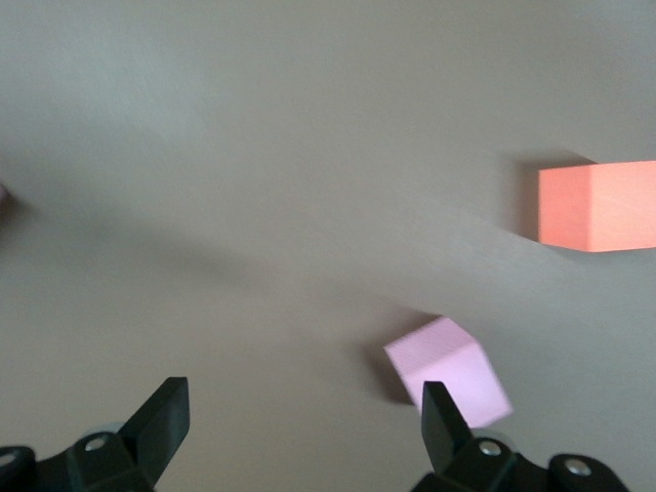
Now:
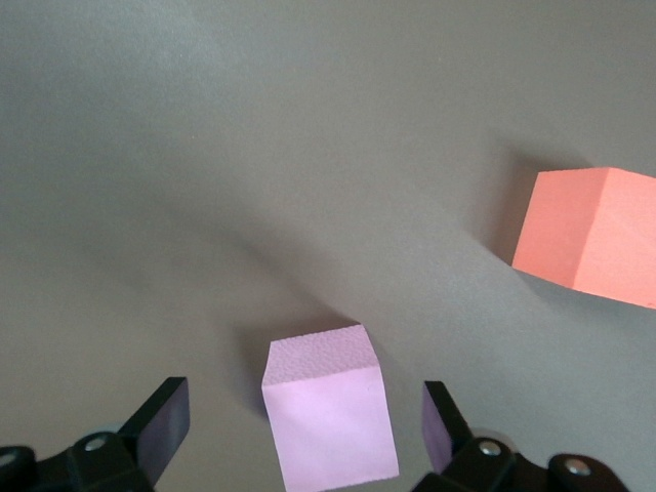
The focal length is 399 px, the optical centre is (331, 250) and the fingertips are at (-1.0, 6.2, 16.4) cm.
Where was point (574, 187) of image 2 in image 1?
[569, 180]
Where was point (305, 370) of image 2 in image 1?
[425, 358]
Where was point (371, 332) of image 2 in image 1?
[455, 320]
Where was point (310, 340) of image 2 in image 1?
[414, 338]
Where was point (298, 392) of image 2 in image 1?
[428, 374]
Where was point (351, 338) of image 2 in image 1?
[443, 328]
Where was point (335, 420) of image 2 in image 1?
[459, 387]
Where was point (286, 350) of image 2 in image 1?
[400, 349]
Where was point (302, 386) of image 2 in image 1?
[429, 370]
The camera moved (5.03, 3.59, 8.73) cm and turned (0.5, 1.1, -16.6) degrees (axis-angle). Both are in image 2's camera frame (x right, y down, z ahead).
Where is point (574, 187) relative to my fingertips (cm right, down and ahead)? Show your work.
In image 1: (569, 180)
Lens distortion: small
With the camera's turn undone = (569, 180) rotated by (-0.5, -1.1, 16.6) degrees = (568, 253)
Parallax in y = 253 − 187 = 66 px
Pixels from centre = 253 − 250 = 3 px
Depth = (focal length × move down − pixels from centre × move ahead) ÷ parallax = (399 × 3.59 − 3 × 8.73) ÷ 66 = (1432.41 − 26.19) ÷ 66 = 1406.22 ÷ 66 = 21.3 cm
Right of the camera ≈ 13.2 cm
Down from the camera ≈ -3.4 cm
From the fingertips = (right, down, depth) − fingertips = (13.2, -3.4, 21.3) − (-1.0, 6.2, 16.4) = (14.2, -9.6, 4.9) cm
Between the fingers? no
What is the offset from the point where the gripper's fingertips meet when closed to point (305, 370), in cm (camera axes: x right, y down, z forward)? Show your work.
In image 1: (425, 358)
Lens distortion: small
With the camera's turn undone = (425, 358) rotated by (-0.5, -1.1, 16.6) degrees = (382, 383)
Parallax in x = 382 − 305 = 77 px
Pixels from centre = 382 − 331 = 51 px
Depth = (focal length × move right − pixels from centre × move ahead) ÷ parallax = (399 × 5.03 − 51 × 8.73) ÷ 77 = (2006.97 − 445.23) ÷ 77 = 1561.74 ÷ 77 = 20.3 cm
Right of the camera = (x − centre x) × depth ÷ focal length = (305 − 331) × 20.3 ÷ 399 = -1.3 cm
Down from the camera = (y − centre y) × depth ÷ focal length = (370 − 250) × 20.3 ÷ 399 = 6.1 cm
From the fingertips = (right, down, depth) − fingertips = (-1.3, 6.1, 20.3) − (-1.0, 6.2, 16.4) = (-0.3, -0.1, 3.9) cm
Between the fingers? no
